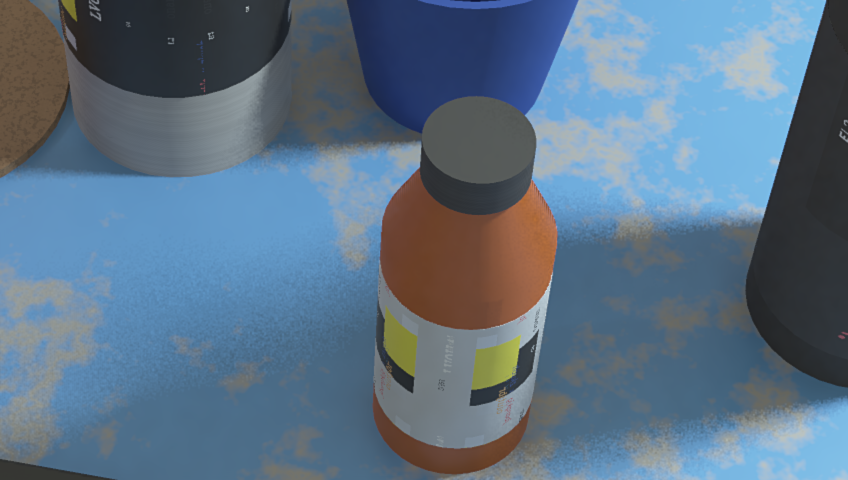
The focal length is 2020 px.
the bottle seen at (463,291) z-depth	21.3 inches
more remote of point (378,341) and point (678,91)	point (678,91)
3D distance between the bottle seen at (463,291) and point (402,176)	5.8 inches
